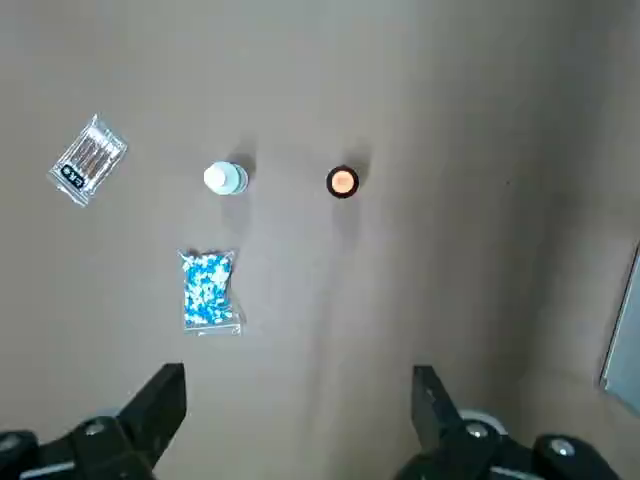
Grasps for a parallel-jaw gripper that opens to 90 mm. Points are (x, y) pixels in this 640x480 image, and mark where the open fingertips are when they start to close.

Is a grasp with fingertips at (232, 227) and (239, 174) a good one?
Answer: No

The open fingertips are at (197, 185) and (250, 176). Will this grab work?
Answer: Yes

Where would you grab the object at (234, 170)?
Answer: [[219, 157], [227, 197]]

